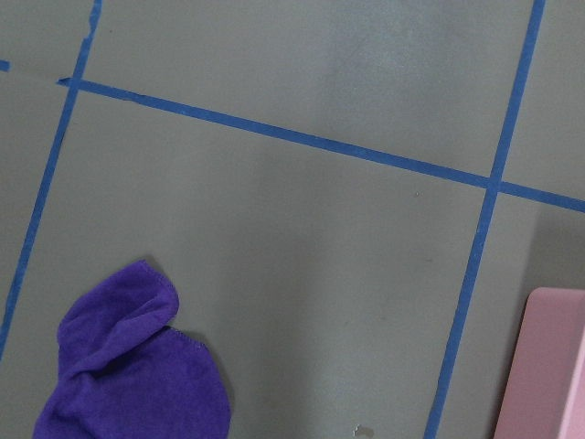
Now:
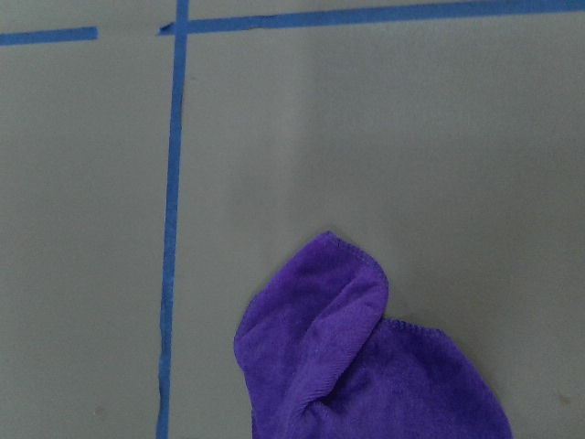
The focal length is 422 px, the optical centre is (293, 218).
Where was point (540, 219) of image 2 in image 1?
[283, 281]
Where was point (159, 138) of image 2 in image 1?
[38, 161]
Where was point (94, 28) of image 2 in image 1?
[7, 63]
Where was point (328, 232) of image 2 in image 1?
[143, 260]
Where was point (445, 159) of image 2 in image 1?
[234, 227]
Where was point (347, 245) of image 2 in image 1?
[155, 272]
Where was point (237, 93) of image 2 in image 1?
[104, 144]
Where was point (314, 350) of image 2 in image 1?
[107, 341]
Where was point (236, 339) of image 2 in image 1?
[60, 324]
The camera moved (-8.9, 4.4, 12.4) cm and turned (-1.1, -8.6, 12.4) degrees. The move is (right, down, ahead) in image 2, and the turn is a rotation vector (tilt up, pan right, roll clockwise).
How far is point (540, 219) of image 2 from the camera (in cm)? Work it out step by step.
Same point in image 1: (283, 281)
Lens distortion: small
Without the rotation = (283, 281) rotated by (1.1, 8.6, -12.4) degrees = (359, 267)
Shift in x = 359 − 540 = -181 px
Pixels from centre = 359 − 293 = 66 px
Depth = (focal length × move right − pixels from centre × move ahead) ÷ shift = (422 × (-8.9) − 66 × 12.4) ÷ (-181) = (-3755.8 − 818.4) ÷ (-181) = -4574.2 ÷ (-181) = 25.3 cm
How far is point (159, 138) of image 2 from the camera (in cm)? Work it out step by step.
Same point in image 1: (38, 161)
Lens distortion: small
Without the rotation = (38, 161) rotated by (1.1, 8.6, -12.4) degrees = (111, 203)
Shift in y = 203 − 138 = 65 px
Pixels from centre = 203 − 218 = -15 px
Depth = (focal length × move down − pixels from centre × move ahead) ÷ shift = (422 × 4.4 − (-15) × 12.4) ÷ 65 = (1856.8 − (-186)) ÷ 65 = 2042.8 ÷ 65 = 31.4 cm
